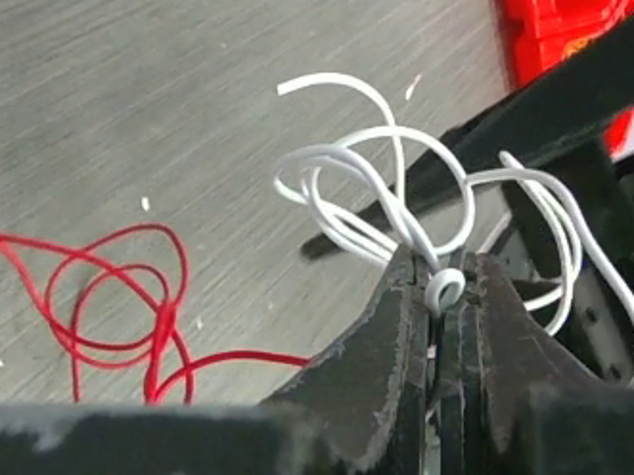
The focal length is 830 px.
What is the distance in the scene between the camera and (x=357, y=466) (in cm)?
4.5

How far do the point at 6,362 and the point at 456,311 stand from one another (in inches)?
9.17

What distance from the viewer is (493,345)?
0.093 meters

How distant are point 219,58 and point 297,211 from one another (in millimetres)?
94

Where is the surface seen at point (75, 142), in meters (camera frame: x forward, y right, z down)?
(0.318, -0.086, -0.035)

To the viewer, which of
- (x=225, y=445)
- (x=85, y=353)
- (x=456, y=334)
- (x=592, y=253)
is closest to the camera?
(x=225, y=445)

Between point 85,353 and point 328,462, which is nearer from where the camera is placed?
point 328,462

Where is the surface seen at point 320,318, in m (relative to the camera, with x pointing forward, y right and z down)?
(0.458, 0.004, 0.043)

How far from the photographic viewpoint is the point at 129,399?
351mm

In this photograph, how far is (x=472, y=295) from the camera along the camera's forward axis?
0.113m

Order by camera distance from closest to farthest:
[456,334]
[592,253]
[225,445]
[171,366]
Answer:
[225,445] → [456,334] → [592,253] → [171,366]

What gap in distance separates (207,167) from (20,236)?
0.095 metres

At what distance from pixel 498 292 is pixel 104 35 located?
0.823ft

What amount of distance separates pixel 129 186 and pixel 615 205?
7.65 inches

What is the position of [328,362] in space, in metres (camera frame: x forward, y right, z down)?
(0.093, 0.002, 0.013)

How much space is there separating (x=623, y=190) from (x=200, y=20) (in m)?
0.211

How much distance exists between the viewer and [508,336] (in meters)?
0.096

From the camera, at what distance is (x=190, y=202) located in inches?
14.56

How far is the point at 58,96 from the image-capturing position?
0.311 m

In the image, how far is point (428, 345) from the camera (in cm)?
9.8

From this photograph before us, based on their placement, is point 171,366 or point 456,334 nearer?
point 456,334

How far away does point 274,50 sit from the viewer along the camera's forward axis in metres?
0.409
